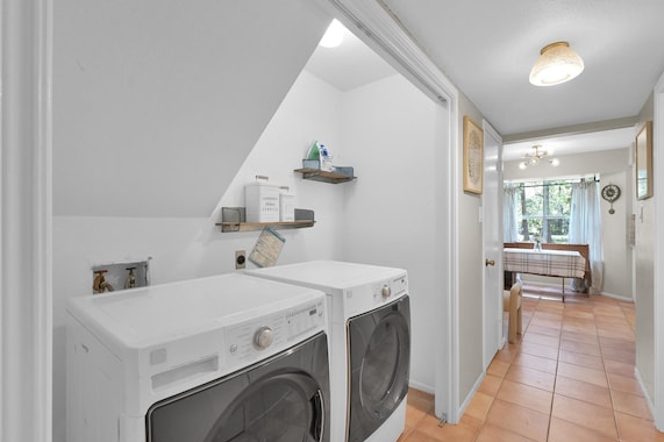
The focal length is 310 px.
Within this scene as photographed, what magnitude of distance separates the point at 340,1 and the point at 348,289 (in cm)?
106

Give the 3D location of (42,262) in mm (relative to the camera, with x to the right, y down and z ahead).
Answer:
(-383, 55, 428)

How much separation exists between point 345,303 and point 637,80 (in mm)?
2229

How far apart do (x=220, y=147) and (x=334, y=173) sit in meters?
1.06

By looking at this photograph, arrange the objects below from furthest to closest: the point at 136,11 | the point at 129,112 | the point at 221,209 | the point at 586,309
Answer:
the point at 586,309, the point at 221,209, the point at 129,112, the point at 136,11

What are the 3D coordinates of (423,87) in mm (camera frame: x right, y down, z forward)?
(510, -734, 1695)

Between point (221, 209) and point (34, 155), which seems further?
point (221, 209)

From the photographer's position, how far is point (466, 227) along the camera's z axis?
213 centimetres

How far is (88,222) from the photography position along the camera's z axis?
1328 mm

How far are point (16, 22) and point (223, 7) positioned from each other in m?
0.72

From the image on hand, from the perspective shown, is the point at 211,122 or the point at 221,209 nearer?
the point at 211,122

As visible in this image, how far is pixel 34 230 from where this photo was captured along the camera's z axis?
0.42 meters

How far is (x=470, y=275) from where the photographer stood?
7.18ft

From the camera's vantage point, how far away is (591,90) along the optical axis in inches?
78.3

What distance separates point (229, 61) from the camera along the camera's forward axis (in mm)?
1131

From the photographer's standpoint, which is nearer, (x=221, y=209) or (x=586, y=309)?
(x=221, y=209)

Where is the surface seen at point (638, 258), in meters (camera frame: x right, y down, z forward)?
(2.39, 0.29, 2.33)

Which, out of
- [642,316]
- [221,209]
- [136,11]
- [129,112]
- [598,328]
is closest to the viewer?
[136,11]

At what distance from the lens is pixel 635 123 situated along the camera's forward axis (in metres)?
2.45

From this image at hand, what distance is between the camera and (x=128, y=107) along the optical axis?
1.09 metres

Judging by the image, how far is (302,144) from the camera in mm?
2297

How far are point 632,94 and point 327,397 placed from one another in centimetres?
270

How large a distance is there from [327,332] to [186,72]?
42.5 inches
